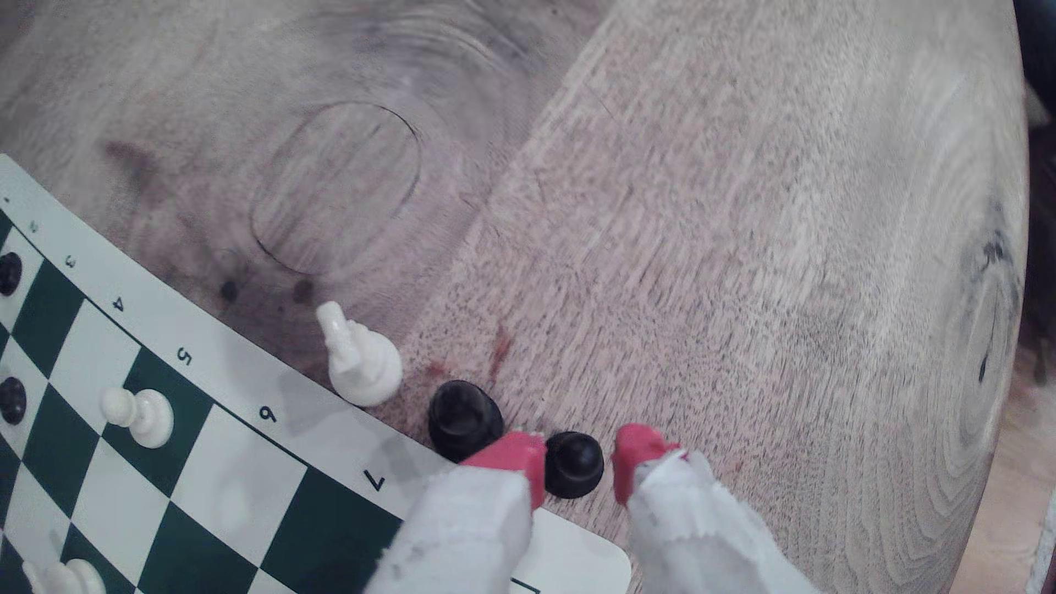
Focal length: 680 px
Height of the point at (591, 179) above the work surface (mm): 0
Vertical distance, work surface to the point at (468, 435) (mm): 27
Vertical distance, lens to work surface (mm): 189
